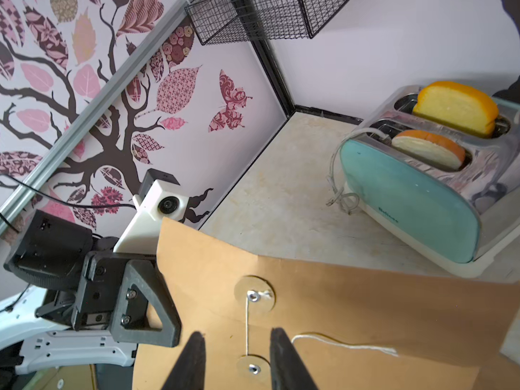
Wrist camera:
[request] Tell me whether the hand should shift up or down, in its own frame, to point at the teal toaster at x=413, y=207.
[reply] down
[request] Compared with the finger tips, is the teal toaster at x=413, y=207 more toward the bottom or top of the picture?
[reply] top
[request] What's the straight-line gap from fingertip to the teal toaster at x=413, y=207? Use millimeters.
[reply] 407
